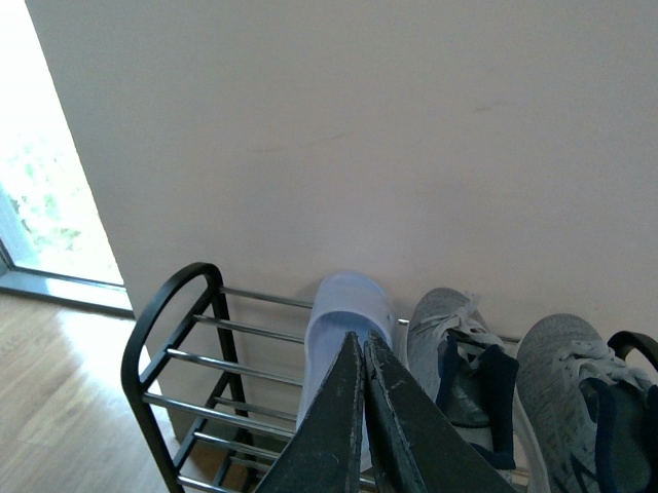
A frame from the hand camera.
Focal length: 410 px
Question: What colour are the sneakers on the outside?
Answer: The sneakers are mostly grey.

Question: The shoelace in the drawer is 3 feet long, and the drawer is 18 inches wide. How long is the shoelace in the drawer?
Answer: The shoelace is 3 feet long.

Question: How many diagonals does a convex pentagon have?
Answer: A convex pentagon has five diagonals.

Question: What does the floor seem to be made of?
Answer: Wood or wood-look boards

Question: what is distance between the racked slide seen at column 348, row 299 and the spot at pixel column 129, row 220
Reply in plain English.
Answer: 35.0 cm

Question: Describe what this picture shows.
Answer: A gripper reaches toward a rack holding a pale slide and a pair of sneakers, beside a plain wall with a bright window to the left.

